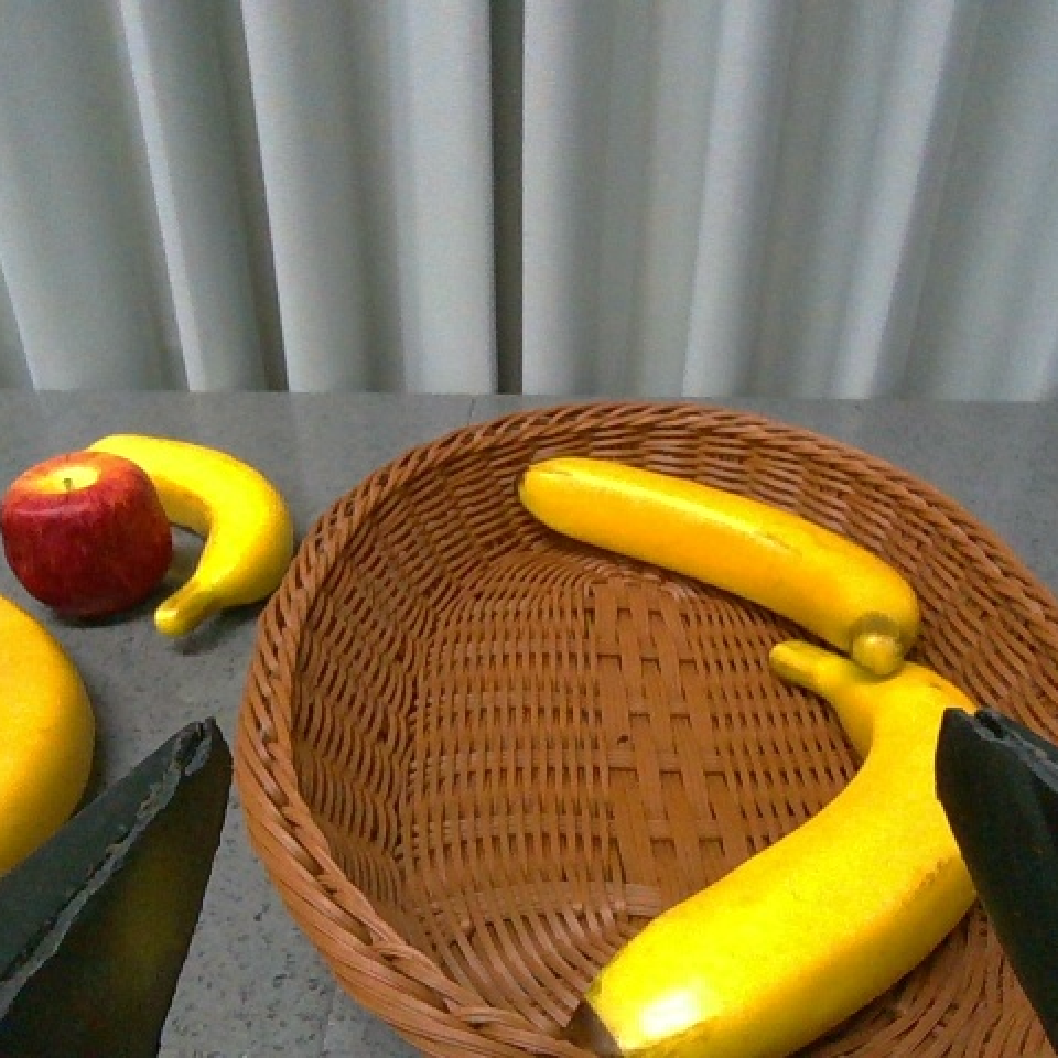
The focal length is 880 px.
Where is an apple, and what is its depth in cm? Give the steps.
Pixel: (84, 530)
Opposite edges: (53, 457), (117, 612)
Size in pixels = √((117 - 53)² + (612 - 457)²) = 168 px
Real size ≈ 7.4 cm
Distance = focal length × real size / size in pixels = 880 × 7.4 / 168 = 38.8 cm
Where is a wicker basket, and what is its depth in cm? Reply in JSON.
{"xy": [516, 737], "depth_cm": 30.9}
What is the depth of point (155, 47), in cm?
53.7
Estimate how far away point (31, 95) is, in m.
0.56
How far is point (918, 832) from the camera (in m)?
0.22
